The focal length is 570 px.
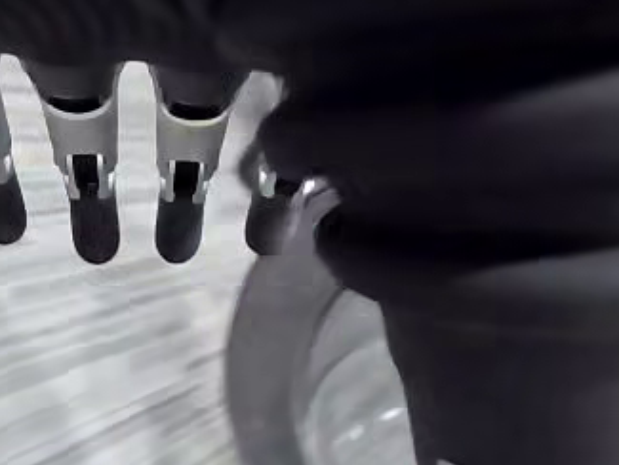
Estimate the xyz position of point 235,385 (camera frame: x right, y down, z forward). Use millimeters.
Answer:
(-74, 155, 567)

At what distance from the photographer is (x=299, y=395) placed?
505 millimetres

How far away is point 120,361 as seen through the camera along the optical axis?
2.325ft

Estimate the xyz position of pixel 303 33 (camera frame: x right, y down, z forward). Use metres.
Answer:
(-0.001, -0.019, 0.060)

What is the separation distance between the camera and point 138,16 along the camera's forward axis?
0.074 metres

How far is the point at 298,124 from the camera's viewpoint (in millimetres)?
67

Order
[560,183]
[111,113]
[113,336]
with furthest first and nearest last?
[113,336]
[111,113]
[560,183]

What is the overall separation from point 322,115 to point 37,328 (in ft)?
2.180

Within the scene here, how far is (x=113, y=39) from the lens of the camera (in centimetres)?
7.9

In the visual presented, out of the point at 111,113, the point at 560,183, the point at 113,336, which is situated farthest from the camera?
the point at 113,336

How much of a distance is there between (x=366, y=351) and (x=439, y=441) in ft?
1.422

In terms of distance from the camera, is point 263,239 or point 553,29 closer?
point 553,29

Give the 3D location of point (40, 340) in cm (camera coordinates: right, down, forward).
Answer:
(-31.6, 12.3, 63.0)

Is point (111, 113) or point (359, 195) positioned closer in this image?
point (359, 195)

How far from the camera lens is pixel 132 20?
0.074 metres

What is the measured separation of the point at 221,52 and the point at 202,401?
78.1 centimetres

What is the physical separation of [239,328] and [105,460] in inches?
10.21

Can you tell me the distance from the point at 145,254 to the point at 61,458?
0.328 meters

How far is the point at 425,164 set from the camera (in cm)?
5.4

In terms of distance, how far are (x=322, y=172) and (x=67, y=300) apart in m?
0.694

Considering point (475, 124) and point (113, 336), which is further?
point (113, 336)

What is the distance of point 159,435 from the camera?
2.324 feet

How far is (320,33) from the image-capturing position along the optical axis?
0.059m
